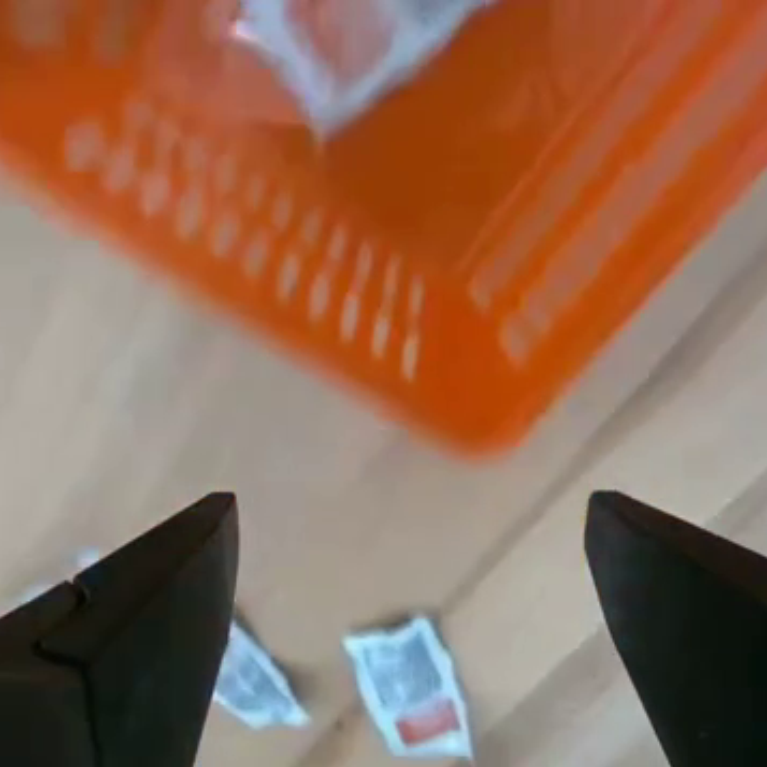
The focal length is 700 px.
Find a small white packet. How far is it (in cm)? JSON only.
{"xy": [404, 664], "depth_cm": 22.3}
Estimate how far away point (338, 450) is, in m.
0.19
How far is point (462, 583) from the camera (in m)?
0.21
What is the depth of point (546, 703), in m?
0.23
